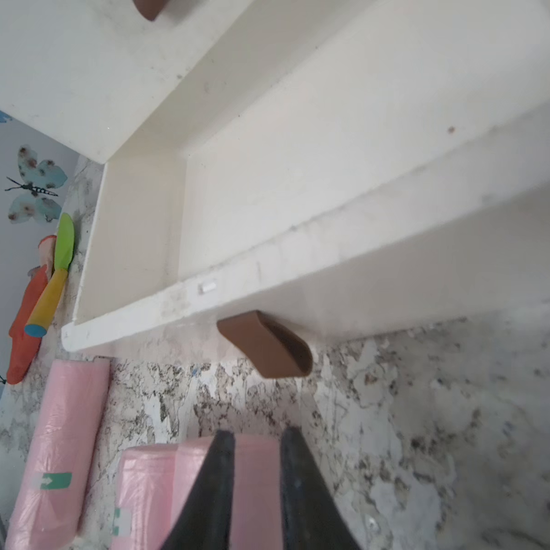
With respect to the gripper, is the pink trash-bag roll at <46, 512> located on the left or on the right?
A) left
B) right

A) left

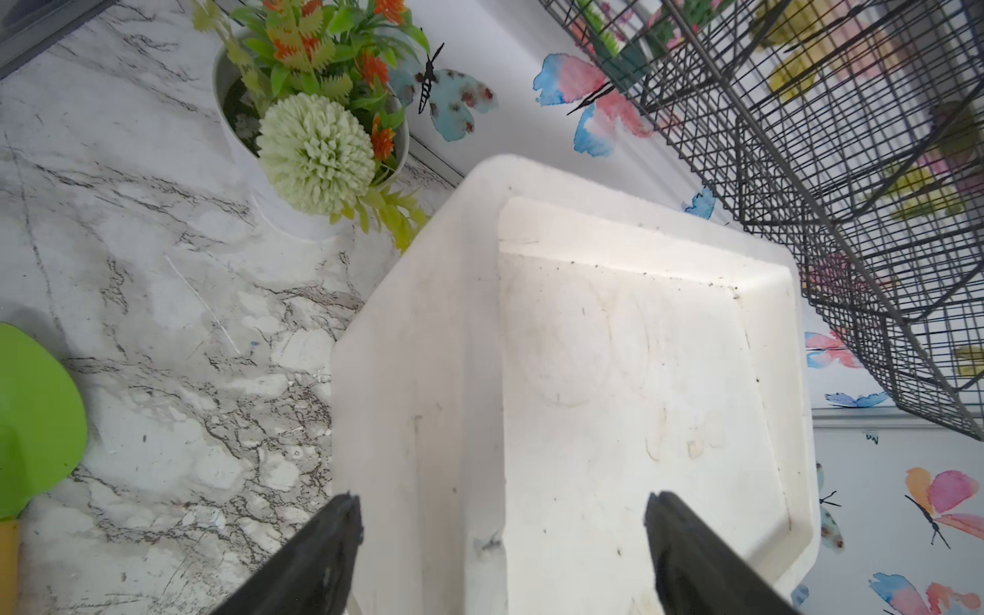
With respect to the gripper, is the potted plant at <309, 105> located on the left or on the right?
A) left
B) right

A) left

